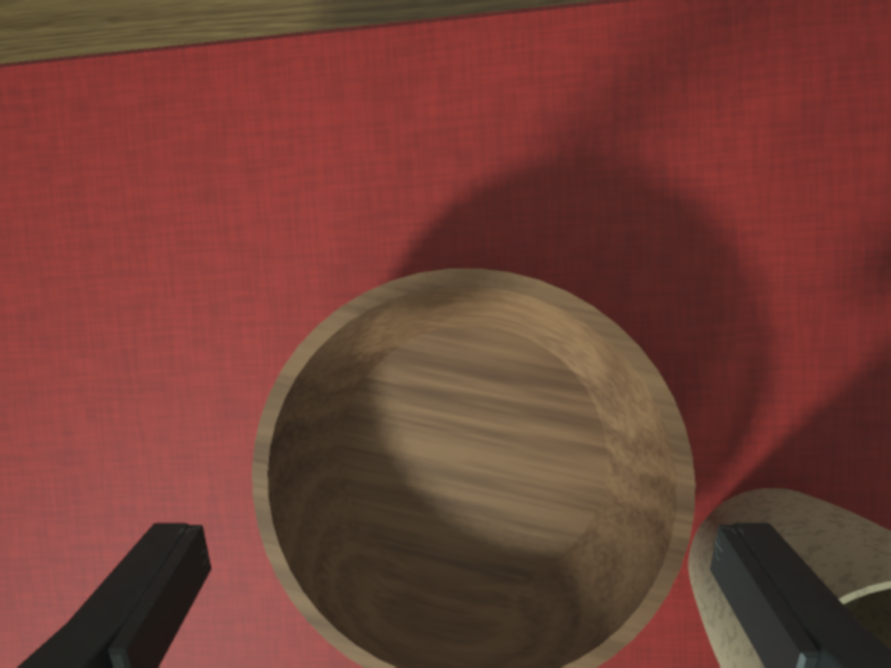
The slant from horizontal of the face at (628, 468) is 59°.
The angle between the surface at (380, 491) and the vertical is 90°.
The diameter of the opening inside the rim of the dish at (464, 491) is 4 in.
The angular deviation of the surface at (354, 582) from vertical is 26°.
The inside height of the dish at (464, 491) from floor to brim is 1 in.
